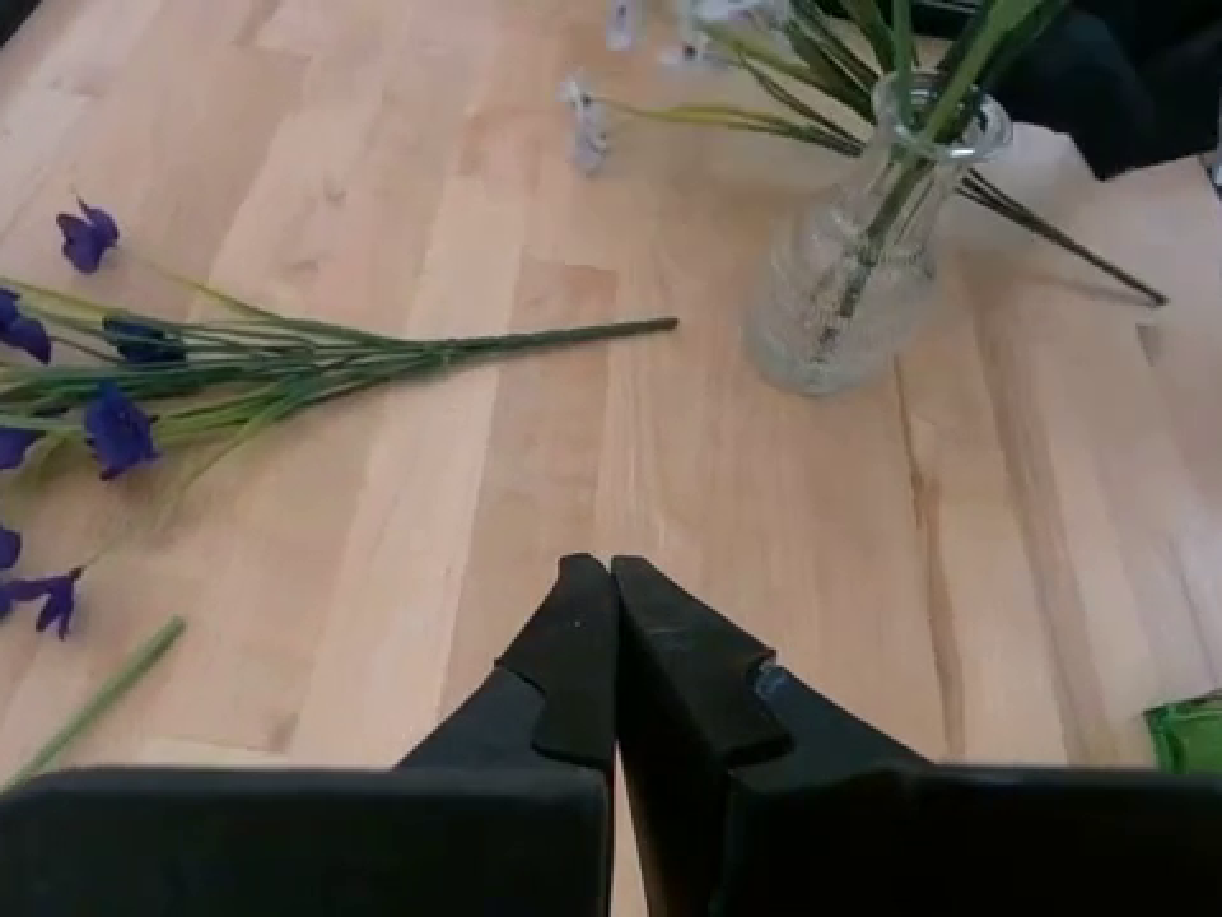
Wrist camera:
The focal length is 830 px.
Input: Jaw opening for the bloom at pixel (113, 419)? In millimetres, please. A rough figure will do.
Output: Somewhere near 23 millimetres.
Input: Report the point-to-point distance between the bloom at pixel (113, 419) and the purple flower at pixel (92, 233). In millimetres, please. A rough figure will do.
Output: Best guess: 113 millimetres.
